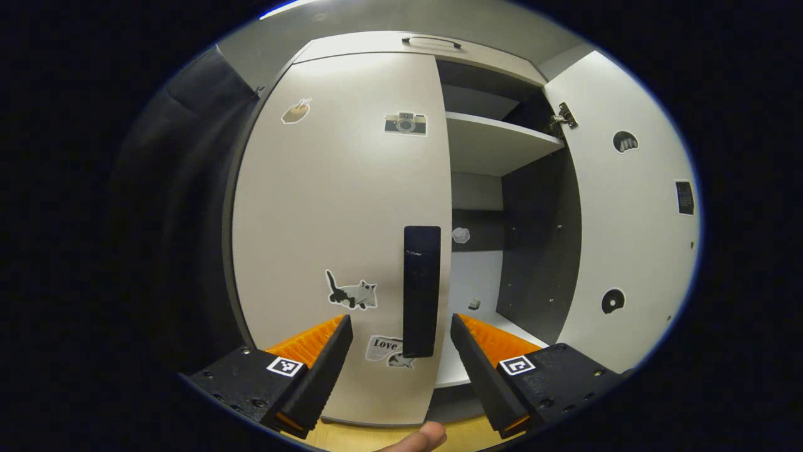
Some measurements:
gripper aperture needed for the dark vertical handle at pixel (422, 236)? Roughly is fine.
28 millimeters

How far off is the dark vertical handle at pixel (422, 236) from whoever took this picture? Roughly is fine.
150 millimeters.

